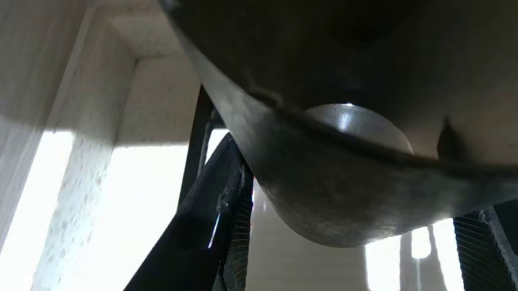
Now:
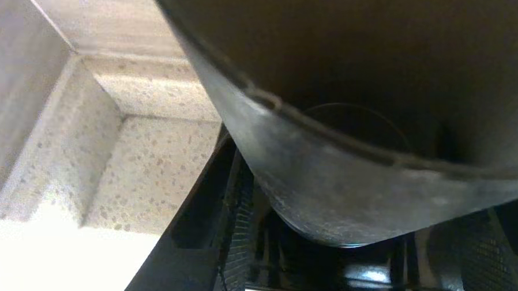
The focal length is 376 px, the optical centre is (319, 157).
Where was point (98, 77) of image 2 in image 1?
[112, 20]
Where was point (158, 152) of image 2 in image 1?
[169, 82]
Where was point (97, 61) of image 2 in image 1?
[110, 9]
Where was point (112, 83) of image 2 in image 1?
[124, 24]
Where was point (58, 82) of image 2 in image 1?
[82, 27]
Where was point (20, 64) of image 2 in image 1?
[52, 9]
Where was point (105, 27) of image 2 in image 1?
out of view
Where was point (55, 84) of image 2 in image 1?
[79, 29]
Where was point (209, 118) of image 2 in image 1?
hidden
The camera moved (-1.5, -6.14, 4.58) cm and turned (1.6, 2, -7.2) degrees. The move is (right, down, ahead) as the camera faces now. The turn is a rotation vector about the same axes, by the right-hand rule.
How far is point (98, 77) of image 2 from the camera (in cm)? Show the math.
In image 1: (112, 20)
Lens distortion: small
With the camera's turn undone = (112, 20) rotated by (-1.6, -2, 7.2) degrees = (115, 3)
Disparity in y = 3 - 77 = -74 px
Pixels from centre = 3 - 157 = -154 px
Depth = (focal length * move down - pixels from centre * move ahead) / disparity = (376 * (-6.14) - (-154) * 4.58) / (-74) = (-2308.64 - (-705.32)) / (-74) = -1603.32 / (-74) = 21.7 cm
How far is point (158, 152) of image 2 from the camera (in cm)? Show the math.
In image 1: (169, 82)
Lens distortion: small
With the camera's turn undone = (169, 82) rotated by (-1.6, -2, 7.2) degrees = (165, 73)
Disparity in y = 73 - 152 = -79 px
Pixels from centre = 73 - 157 = -84 px
Depth = (focal length * move down - pixels from centre * move ahead) / disparity = (376 * (-6.14) - (-84) * 4.58) / (-79) = (-2308.64 - (-384.72)) / (-79) = -1923.92 / (-79) = 24.4 cm
